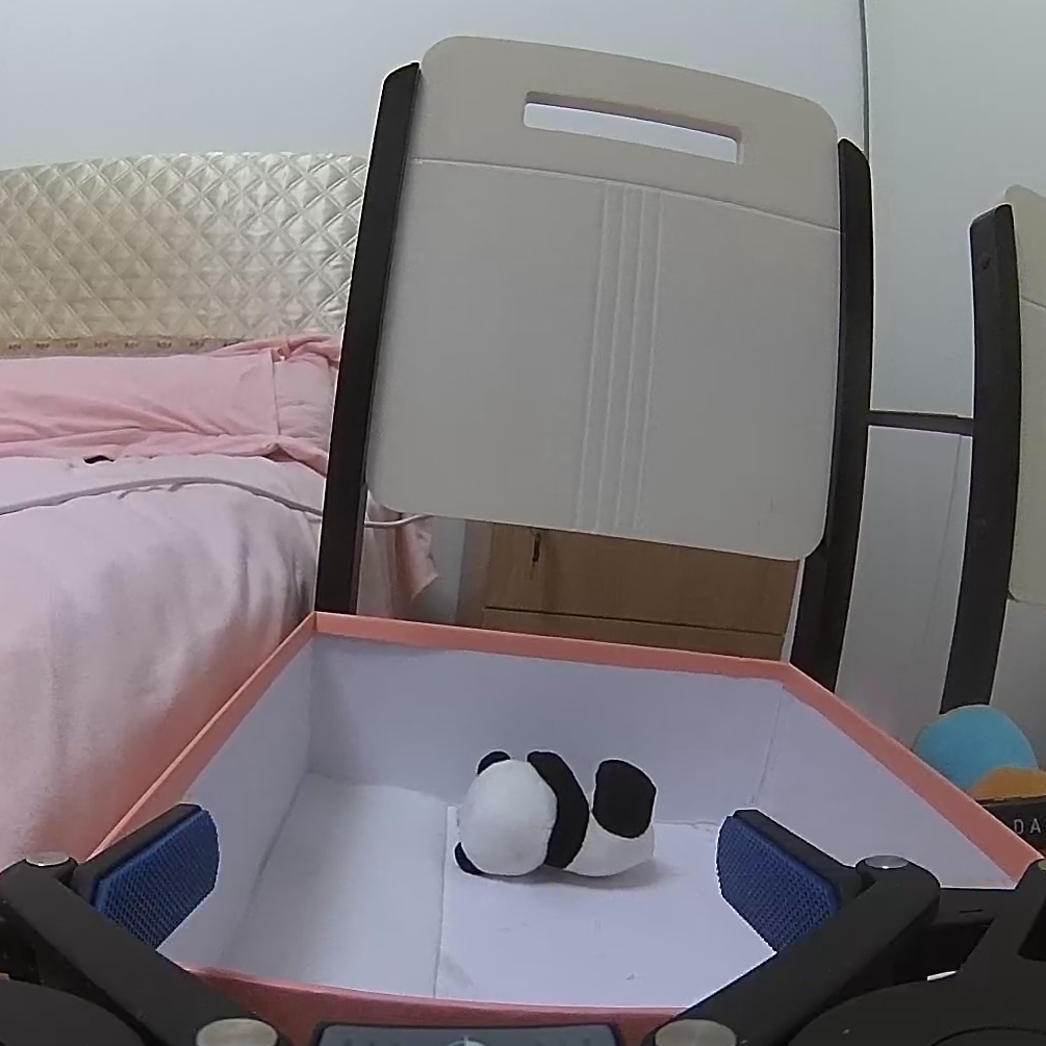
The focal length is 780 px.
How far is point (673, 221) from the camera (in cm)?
43.2
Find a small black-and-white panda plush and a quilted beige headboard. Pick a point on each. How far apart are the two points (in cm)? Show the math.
Small black-and-white panda plush: at (527, 814), depth ≈ 38.7 cm
Quilted beige headboard: at (146, 251), depth ≈ 106.9 cm
Difference in the image plane ≈ 88.1 cm
Depth difference = 106.9 - 38.7 = 68.2 cm
Straight-line distance = sqrt(difference in the image plane^2 + depth difference^2) = sqrt(88.1^2 + 68.2^2) = 111.4 cm
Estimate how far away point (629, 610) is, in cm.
92.4
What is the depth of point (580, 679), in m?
0.46
